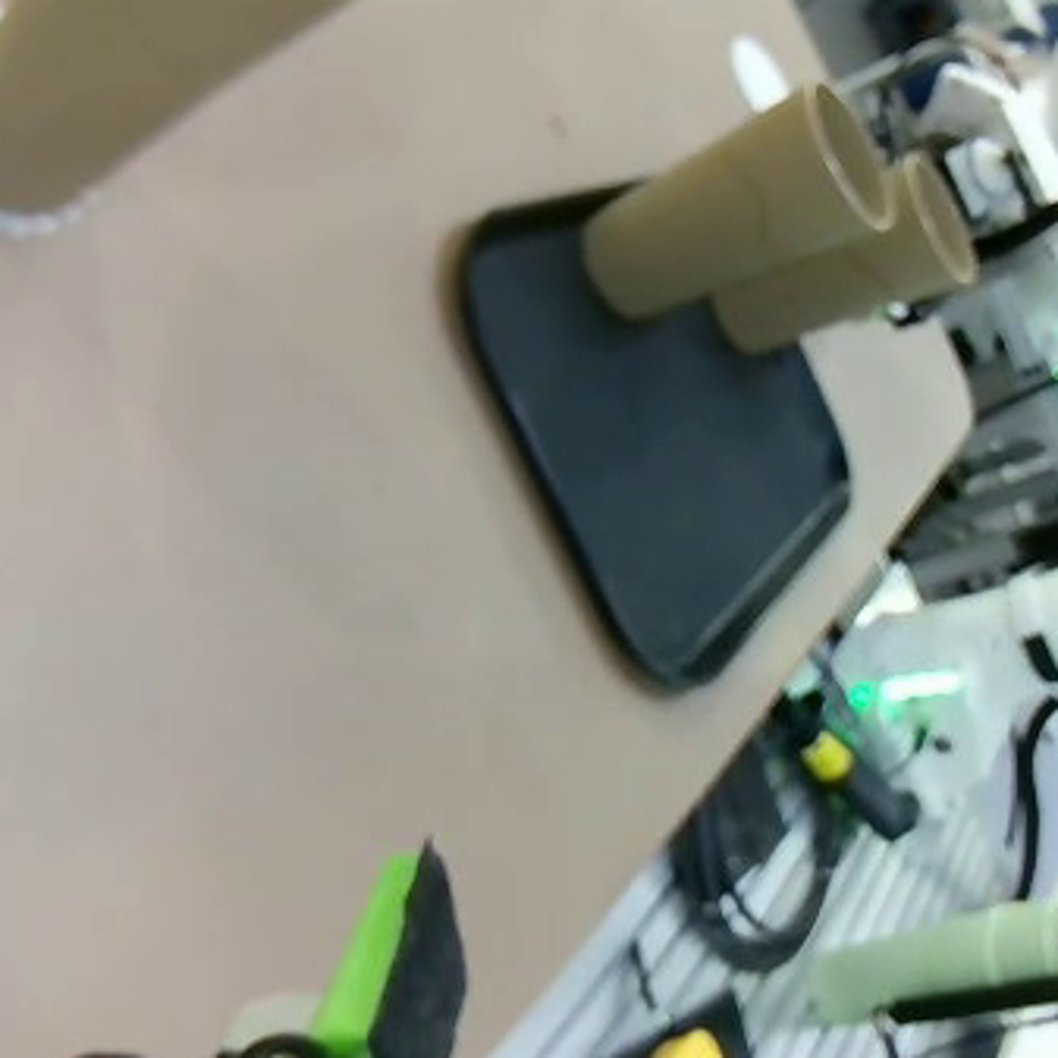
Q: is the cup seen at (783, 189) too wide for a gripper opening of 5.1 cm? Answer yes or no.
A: yes
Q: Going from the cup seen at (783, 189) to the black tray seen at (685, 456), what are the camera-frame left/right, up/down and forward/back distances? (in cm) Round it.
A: left: 5 cm / down: 13 cm / forward: 10 cm
